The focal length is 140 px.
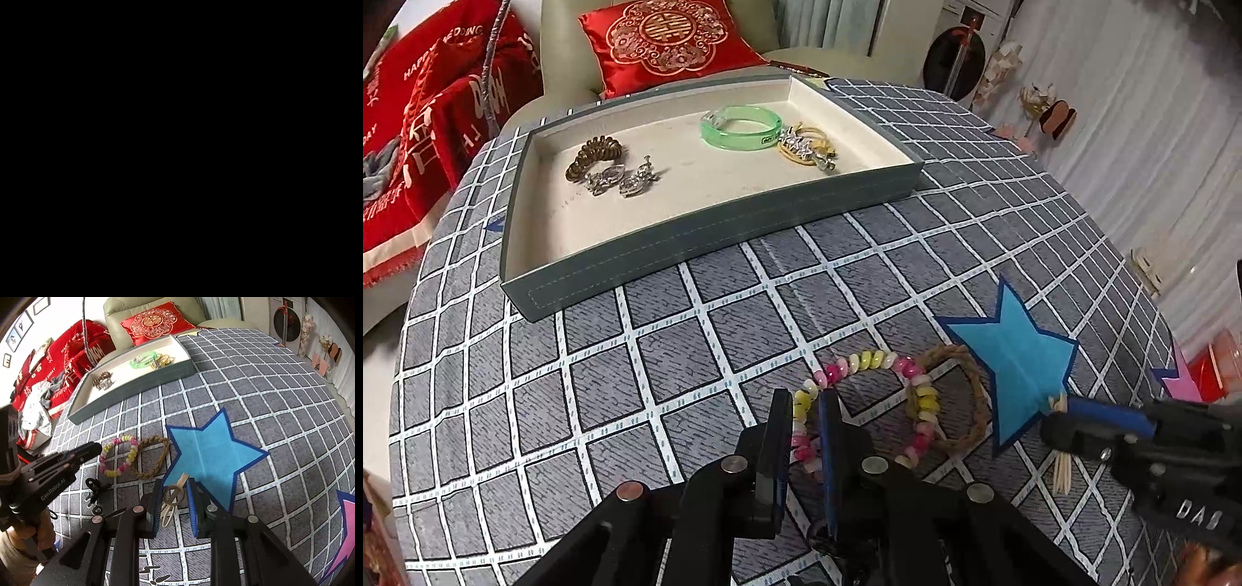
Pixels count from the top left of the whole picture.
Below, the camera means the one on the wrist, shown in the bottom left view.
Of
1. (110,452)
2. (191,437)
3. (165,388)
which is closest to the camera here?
(191,437)

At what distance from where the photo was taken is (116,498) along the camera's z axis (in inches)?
6.29

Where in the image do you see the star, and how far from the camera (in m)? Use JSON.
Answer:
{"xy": [208, 452], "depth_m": 0.155}

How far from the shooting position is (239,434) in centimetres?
15.4

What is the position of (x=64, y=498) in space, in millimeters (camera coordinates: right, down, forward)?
(-211, 95, 186)

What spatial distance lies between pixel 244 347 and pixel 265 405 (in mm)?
216

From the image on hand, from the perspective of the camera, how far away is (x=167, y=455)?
16.8 cm

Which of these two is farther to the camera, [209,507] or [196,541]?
[196,541]

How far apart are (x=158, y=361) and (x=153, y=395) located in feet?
0.350

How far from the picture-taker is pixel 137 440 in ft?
0.621

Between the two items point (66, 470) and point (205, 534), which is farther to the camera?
point (66, 470)

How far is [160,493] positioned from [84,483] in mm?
164

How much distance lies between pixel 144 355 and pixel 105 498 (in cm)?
35.3

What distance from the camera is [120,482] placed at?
6.60 inches

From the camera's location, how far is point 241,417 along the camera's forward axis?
0.533 ft

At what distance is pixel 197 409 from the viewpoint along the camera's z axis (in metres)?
0.186

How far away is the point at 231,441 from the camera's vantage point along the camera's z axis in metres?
0.153

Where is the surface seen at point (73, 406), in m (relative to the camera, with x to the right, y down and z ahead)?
(-0.249, -0.105, 0.261)
